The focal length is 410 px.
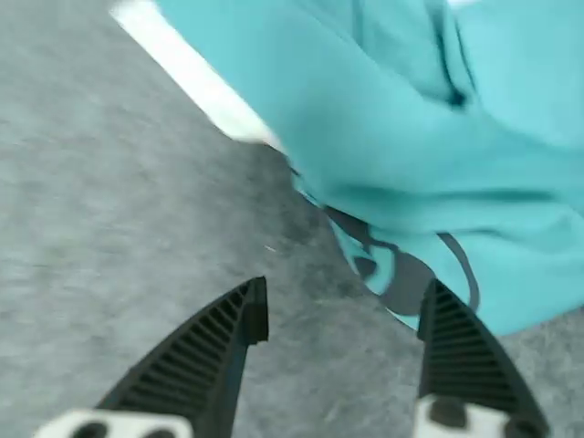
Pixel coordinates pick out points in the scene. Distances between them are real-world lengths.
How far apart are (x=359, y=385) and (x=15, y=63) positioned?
25.4 centimetres

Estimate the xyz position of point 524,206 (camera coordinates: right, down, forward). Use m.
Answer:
(0.094, -0.005, 0.166)

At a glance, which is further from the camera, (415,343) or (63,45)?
(63,45)

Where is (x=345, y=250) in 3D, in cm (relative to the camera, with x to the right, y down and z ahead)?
(2.5, 1.4, 18.9)

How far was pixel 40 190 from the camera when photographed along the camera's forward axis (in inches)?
8.67

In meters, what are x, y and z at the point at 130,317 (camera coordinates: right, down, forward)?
(-0.080, 0.048, 0.206)

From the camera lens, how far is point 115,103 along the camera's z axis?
0.23 m

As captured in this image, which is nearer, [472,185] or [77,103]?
[472,185]

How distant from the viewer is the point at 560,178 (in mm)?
170

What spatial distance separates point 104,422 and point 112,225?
157 millimetres

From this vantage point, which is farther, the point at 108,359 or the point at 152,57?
the point at 152,57

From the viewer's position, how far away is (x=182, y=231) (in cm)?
21.1

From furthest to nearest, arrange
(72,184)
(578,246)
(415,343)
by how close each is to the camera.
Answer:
(72,184)
(415,343)
(578,246)

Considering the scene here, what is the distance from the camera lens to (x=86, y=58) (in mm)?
230

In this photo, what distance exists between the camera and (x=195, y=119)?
0.720ft

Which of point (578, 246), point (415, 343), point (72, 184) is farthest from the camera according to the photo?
point (72, 184)

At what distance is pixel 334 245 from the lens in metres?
0.20

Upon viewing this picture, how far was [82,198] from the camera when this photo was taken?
21.8 centimetres

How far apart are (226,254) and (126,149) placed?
0.08 m

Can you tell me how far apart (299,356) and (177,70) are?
160 mm

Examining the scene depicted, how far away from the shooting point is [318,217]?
0.21m

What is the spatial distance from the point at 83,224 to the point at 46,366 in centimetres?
7.3

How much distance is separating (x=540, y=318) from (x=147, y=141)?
8.04 inches
